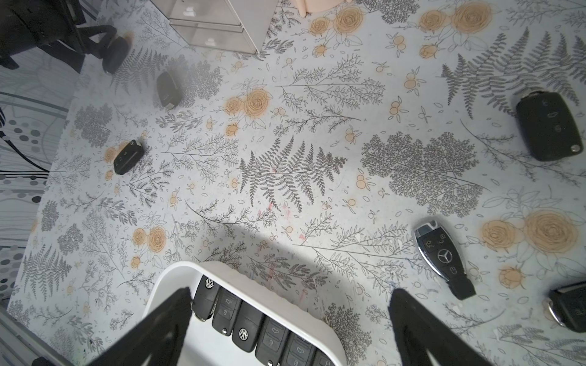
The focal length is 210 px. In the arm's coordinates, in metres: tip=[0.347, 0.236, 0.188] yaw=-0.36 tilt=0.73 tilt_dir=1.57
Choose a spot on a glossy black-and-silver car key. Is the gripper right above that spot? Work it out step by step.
Glossy black-and-silver car key: at (204, 299)
Spot straight below the gripper: (332, 257)
Error right in the picture ≈ -0.171 m
Error up in the picture ≈ -0.056 m
Picture right, in the arm's axes = (cos(yaw), sin(yaw)) = (cos(-0.36), sin(-0.36)) = (0.936, -0.352)
Picture up, in the arm's axes = (-sin(yaw), cos(yaw)) = (0.352, 0.936)
Move = error right × picture right + error up × picture up = -0.171 × (0.936, -0.352) + (-0.056) × (0.352, 0.936) = (-0.180, 0.008) m
Goal = tip + move = (0.347, 0.236) + (-0.180, 0.008) = (0.167, 0.244) m
Length of the move = √((-0.180)² + 0.008²) = 0.180 m
Lined up (within 0.02 m)? 0.180 ≥ 0.02, so no
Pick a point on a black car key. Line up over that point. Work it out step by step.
Black car key: at (438, 249)
Spot straight below the gripper: (332, 257)
Error right in the picture ≈ 0.111 m
Error up in the picture ≈ 0.013 m
Picture right, in the arm's axes = (cos(yaw), sin(yaw)) = (cos(-0.36), sin(-0.36)) = (0.936, -0.352)
Picture up, in the arm's axes = (-sin(yaw), cos(yaw)) = (0.352, 0.936)
Move = error right × picture right + error up × picture up = 0.111 × (0.936, -0.352) + 0.013 × (0.352, 0.936) = (0.108, -0.027) m
Goal = tip + move = (0.347, 0.236) + (0.108, -0.027) = (0.455, 0.209) m
Length of the move = √(0.108² + (-0.027)²) = 0.111 m
Lined up to begin with (within 0.02 m)? 0.111 ≥ 0.02, so no
